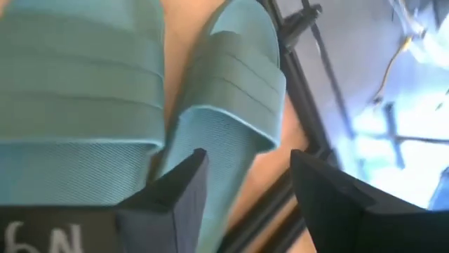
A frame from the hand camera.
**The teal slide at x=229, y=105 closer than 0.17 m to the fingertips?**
yes

